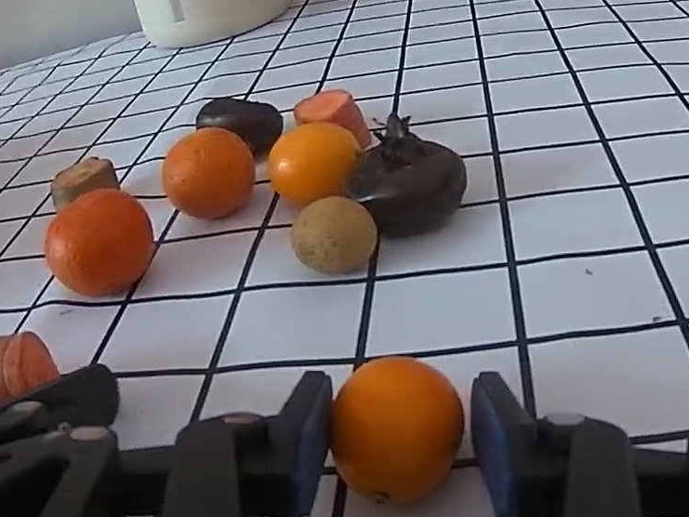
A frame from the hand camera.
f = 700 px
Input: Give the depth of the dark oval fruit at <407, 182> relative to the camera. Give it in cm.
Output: Around 23.9 cm
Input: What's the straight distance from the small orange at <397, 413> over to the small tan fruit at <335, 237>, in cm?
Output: Around 10.2 cm
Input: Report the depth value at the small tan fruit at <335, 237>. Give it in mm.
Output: Around 223 mm
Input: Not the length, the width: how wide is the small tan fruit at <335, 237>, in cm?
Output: Around 2.7 cm
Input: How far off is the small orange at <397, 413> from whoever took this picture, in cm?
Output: Around 12.8 cm
